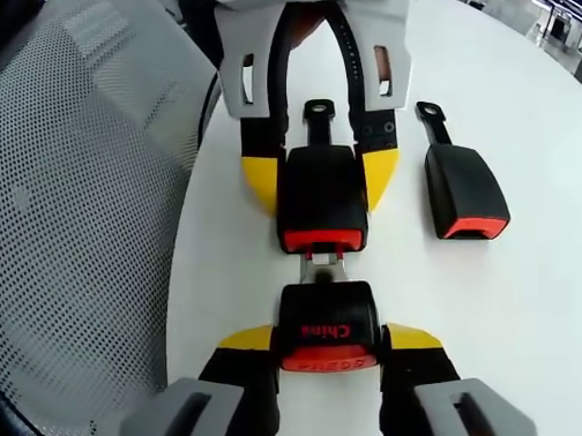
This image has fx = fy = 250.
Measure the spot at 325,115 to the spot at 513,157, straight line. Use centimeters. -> About 21.1 centimeters
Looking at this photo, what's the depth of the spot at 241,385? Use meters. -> About 0.062 meters
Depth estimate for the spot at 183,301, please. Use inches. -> About 5.8 inches
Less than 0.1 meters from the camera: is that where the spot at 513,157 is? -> No
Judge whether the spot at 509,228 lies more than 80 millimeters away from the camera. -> Yes
